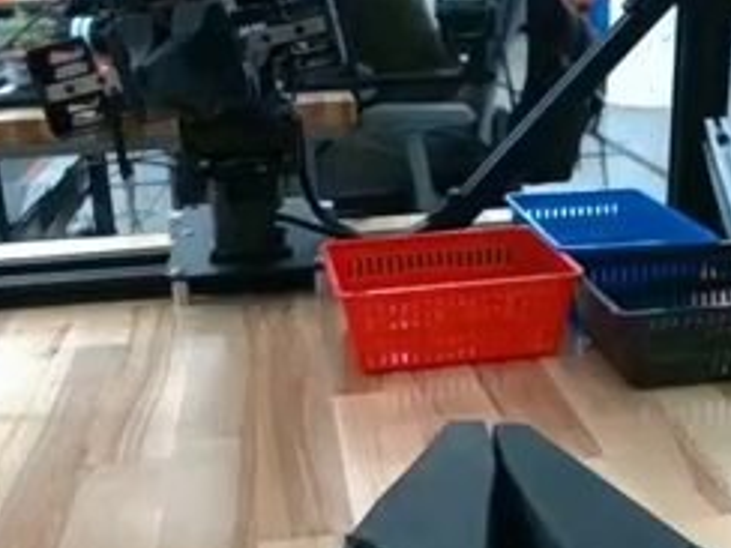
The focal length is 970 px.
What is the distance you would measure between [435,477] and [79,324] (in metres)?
0.664

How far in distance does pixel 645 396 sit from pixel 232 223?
0.357m

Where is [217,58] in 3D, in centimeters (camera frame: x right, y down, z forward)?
(-8.9, -13.1, 60.1)

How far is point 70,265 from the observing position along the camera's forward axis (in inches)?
31.70

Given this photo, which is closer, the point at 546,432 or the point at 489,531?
the point at 489,531

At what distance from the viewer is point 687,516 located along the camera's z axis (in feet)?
1.424

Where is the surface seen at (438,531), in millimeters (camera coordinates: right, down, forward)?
(6, 20, 75)

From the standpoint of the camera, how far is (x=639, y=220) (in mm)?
769

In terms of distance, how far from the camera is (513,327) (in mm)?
600

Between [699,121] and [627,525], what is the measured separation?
2.433 feet

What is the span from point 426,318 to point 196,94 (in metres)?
0.200

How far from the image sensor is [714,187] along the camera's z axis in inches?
29.71

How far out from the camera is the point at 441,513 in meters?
0.079

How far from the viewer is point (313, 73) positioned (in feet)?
1.984

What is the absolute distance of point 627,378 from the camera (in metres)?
0.571

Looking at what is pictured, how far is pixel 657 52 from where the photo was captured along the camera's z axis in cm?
78.0

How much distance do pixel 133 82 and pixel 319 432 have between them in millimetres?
244

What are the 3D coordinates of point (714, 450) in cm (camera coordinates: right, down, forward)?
(18.1, 9.1, 48.9)

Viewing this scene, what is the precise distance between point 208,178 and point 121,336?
5.70 inches
